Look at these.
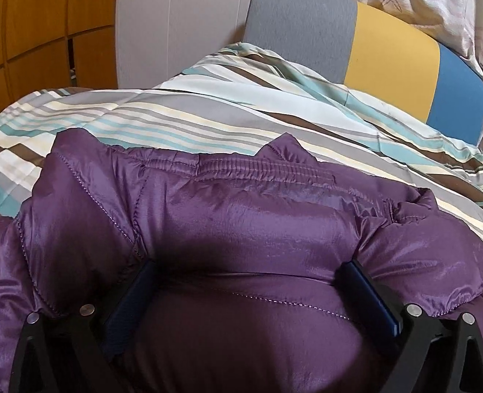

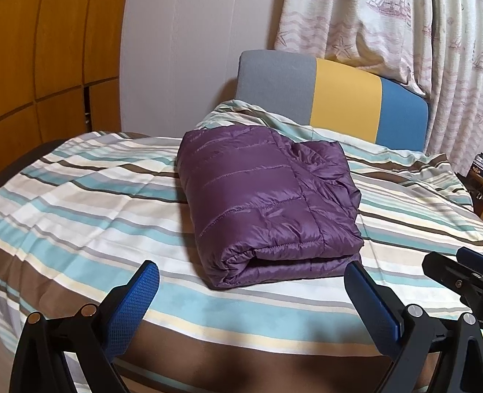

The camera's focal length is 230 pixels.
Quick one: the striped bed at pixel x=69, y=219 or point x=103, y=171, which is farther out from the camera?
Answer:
Point x=103, y=171 is more distant.
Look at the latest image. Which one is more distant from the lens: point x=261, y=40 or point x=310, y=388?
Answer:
It's point x=261, y=40.
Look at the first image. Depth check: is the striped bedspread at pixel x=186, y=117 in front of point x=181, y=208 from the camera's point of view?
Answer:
no
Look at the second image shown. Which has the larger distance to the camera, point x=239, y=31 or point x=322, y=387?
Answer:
Point x=239, y=31, it's more distant.
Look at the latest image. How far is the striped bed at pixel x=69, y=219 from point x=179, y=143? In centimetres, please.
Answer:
I'd say 37.4 centimetres.
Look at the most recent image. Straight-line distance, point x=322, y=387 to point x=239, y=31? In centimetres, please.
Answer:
My estimate is 156.4 centimetres.
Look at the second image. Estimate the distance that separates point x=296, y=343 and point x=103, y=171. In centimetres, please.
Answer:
49.3 centimetres
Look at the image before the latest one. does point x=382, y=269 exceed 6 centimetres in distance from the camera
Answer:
yes
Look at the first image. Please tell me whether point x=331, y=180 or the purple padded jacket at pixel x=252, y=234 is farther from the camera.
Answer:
It's point x=331, y=180.
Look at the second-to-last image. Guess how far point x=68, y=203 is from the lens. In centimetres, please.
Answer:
9.0 centimetres.
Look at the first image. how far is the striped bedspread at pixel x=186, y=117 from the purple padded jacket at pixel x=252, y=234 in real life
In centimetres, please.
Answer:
They're about 22.1 centimetres apart.
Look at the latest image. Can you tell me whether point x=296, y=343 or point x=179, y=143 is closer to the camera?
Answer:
It's point x=296, y=343.
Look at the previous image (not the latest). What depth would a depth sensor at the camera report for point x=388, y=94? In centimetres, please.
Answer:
The camera is 63.8 centimetres from point x=388, y=94.
